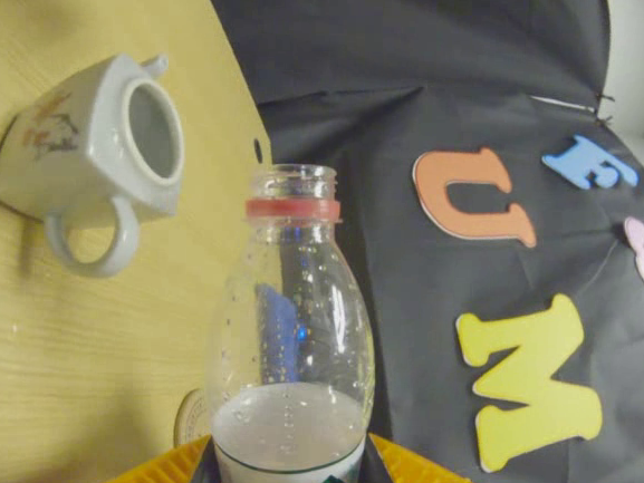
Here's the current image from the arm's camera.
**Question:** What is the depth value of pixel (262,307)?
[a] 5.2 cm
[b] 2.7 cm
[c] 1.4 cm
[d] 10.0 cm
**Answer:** [d]

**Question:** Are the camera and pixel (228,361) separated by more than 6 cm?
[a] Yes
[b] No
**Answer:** [a]

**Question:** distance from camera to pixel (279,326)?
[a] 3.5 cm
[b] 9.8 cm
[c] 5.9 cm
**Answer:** [b]

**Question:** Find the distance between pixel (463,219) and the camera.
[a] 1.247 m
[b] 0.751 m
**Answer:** [b]

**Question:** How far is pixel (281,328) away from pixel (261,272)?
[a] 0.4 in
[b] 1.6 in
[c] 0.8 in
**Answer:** [c]

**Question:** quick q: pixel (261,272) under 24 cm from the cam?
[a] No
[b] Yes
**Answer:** [b]

